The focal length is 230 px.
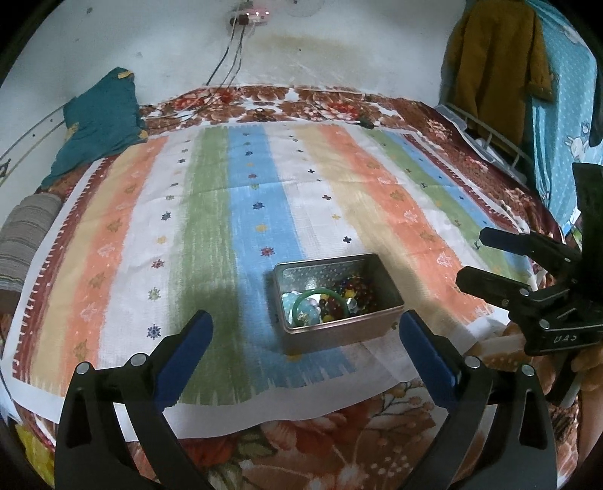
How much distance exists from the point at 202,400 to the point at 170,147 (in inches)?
26.78

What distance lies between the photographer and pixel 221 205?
428 mm

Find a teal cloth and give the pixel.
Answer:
(98, 121)

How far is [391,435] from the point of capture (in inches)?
5.79

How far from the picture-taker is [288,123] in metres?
0.752

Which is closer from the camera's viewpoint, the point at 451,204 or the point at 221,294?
the point at 221,294

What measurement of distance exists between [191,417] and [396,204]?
1.782 feet

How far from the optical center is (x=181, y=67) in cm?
68.5

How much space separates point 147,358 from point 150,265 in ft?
1.043

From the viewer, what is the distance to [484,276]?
0.110 meters

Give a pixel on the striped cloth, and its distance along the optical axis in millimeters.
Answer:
[245, 211], 426 millimeters

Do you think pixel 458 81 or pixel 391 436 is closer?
pixel 391 436

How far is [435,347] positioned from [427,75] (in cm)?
152.4

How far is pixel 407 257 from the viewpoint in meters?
0.396

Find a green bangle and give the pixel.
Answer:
(320, 298)

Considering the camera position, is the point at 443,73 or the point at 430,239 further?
the point at 443,73

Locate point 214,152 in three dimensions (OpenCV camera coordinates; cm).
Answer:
(-25.4, -26.9, 56.9)

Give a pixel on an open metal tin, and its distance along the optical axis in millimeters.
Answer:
[381,321], 252 millimeters

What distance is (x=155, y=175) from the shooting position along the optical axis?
1.556 ft

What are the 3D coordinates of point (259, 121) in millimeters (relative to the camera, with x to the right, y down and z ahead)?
(-167, -464, 746)

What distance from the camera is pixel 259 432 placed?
0.150 meters
